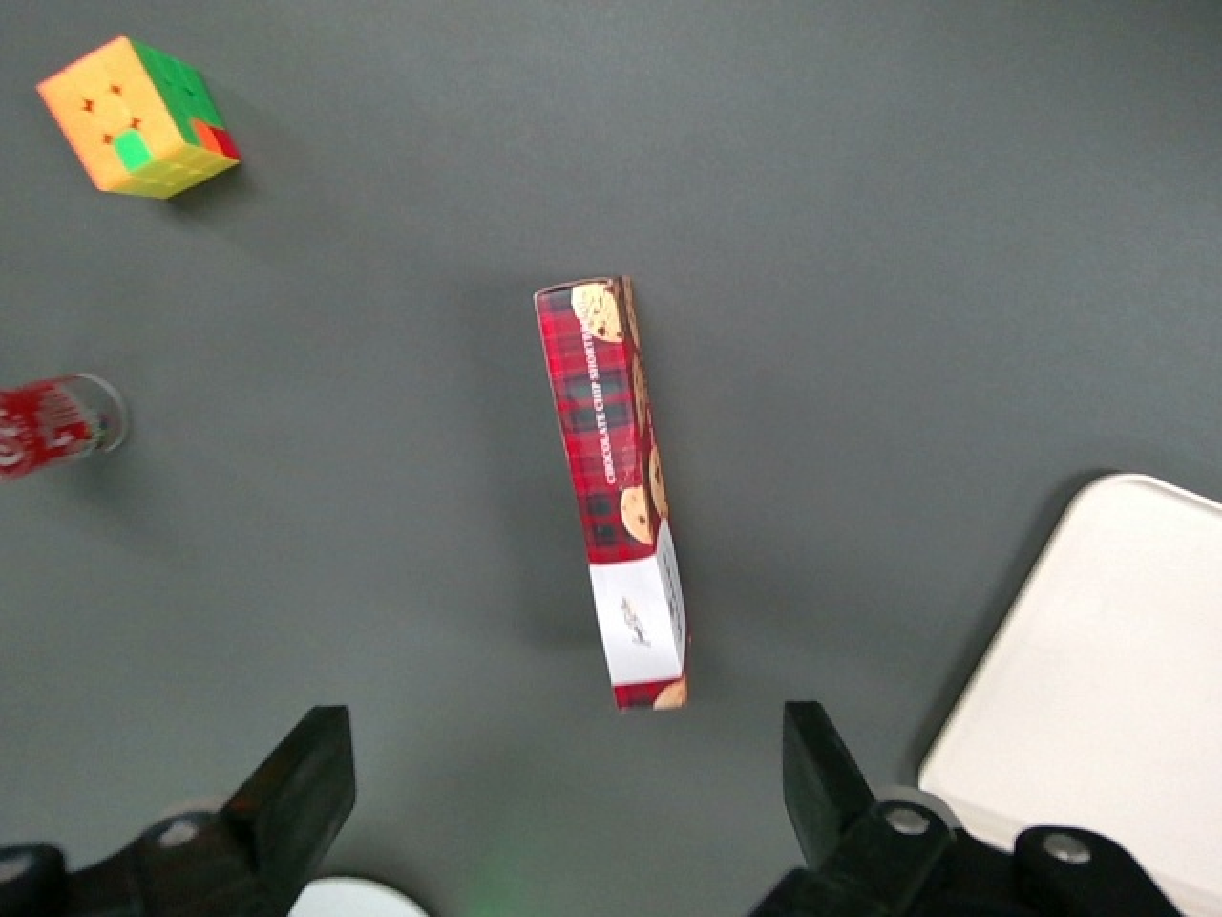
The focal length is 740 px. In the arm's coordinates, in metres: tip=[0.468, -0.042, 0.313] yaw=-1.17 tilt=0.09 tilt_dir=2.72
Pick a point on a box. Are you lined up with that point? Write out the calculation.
Box: at (587, 316)
Spot straight below the gripper: (620, 470)
Gap right in the picture ≈ -0.016 m
Gap up in the picture ≈ 0.078 m
Picture right, in the arm's axes = (cos(yaw), sin(yaw)) = (cos(-1.17), sin(-1.17)) = (0.390, -0.921)
Picture up, in the arm's axes = (-sin(yaw), cos(yaw)) = (0.921, 0.390)
Move = gap right × picture right + gap up × picture up = -0.016 × (0.390, -0.921) + 0.078 × (0.921, 0.390) = (0.066, 0.045) m
Target = tip + move = (0.468, -0.042) + (0.066, 0.045) = (0.534, 0.003) m
Length of the move = √(0.066² + 0.045²) = 0.080 m
Lined up (within 0.02 m)? 0.080 ≥ 0.02, so no
